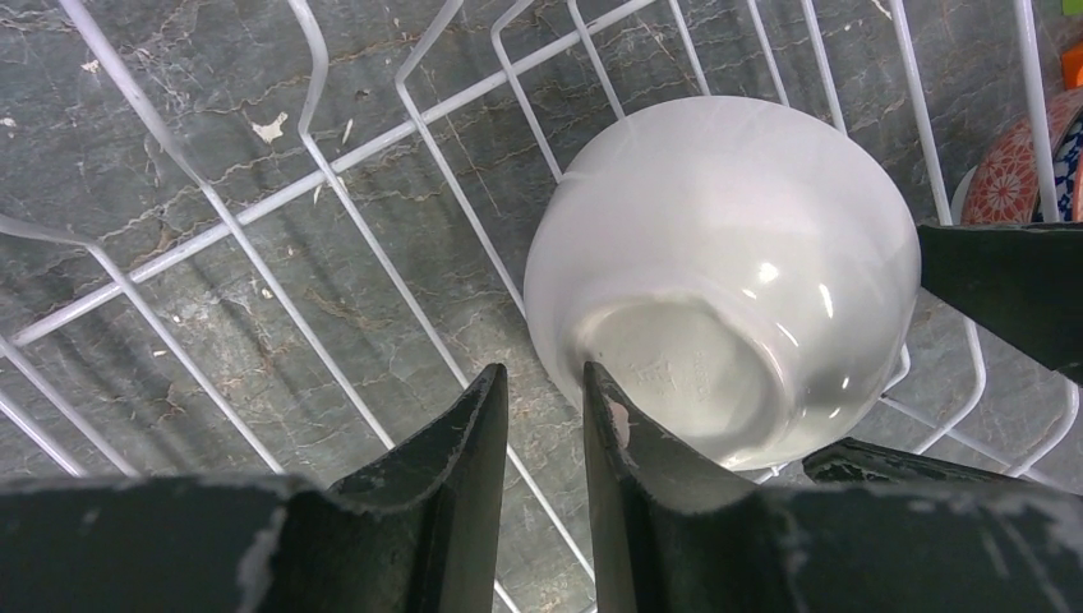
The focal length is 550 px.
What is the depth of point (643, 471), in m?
0.08
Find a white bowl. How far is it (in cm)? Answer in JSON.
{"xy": [723, 258], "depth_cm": 12.0}
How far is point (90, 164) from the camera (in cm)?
15.7
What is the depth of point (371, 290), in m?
0.19
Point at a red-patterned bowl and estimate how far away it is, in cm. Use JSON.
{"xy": [1001, 197], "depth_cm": 22.0}
